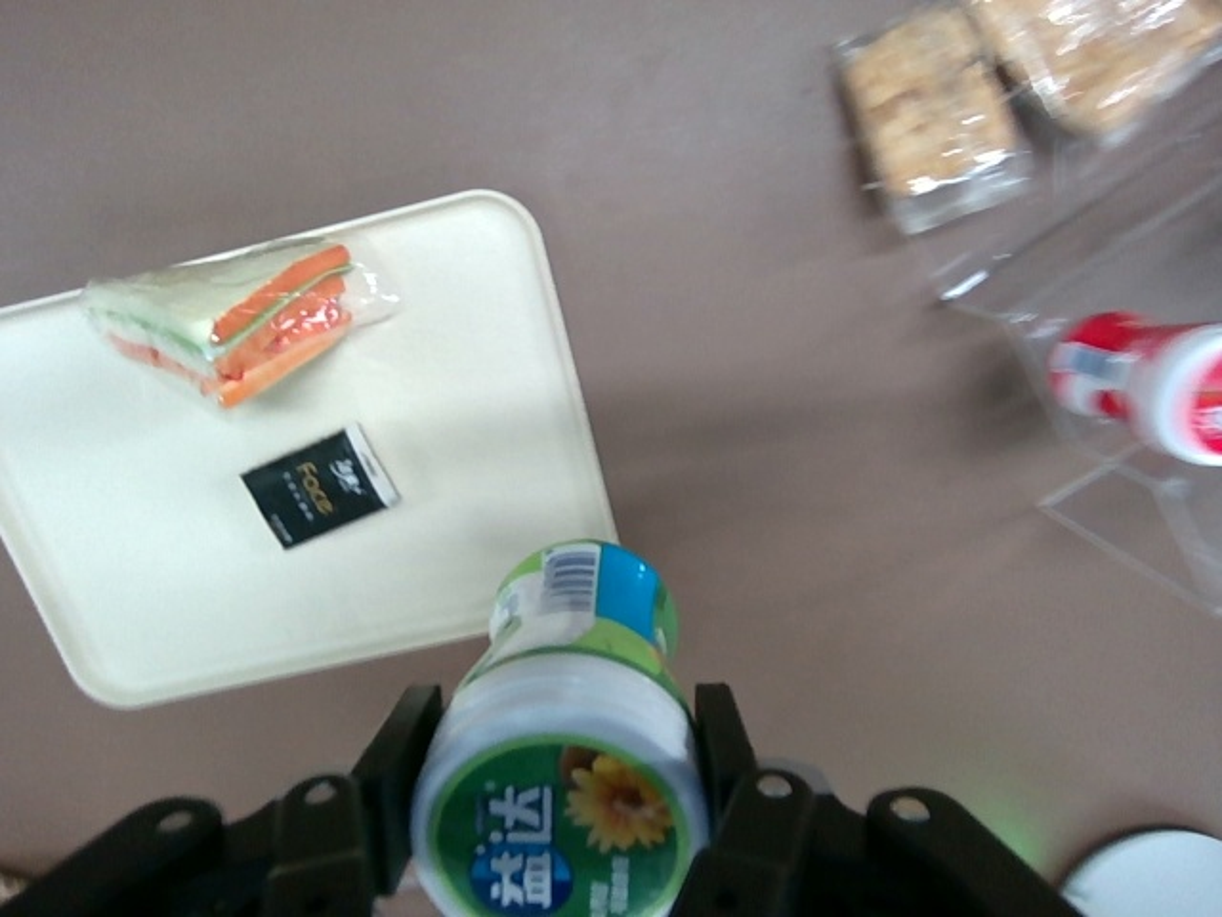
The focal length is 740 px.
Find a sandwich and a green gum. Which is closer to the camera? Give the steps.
Sandwich: pixel (237, 318), depth ≈ 36.5 cm
Green gum: pixel (566, 736), depth ≈ 12.0 cm
Comparison: 12.0 < 36.5
Closer to the camera: green gum
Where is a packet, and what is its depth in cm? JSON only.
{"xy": [317, 486], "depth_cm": 43.5}
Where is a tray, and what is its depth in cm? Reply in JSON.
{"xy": [478, 383], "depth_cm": 44.8}
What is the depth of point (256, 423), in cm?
45.4
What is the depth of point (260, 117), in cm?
40.9
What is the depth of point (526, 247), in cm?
42.5
